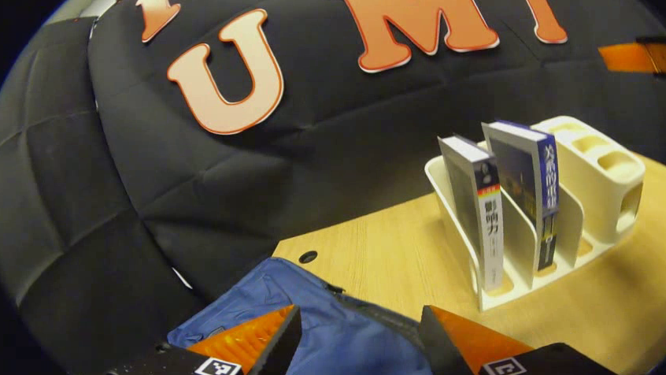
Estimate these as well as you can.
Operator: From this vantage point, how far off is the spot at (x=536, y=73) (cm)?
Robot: 45.8 centimetres.
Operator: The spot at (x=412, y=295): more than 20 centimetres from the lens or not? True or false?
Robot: True.
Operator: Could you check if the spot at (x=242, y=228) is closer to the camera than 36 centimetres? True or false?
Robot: False.
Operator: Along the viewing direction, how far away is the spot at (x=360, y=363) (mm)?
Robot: 233 millimetres.
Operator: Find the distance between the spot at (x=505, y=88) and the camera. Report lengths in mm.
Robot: 512 millimetres.
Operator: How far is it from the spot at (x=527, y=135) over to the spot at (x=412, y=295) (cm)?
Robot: 36.1 centimetres.
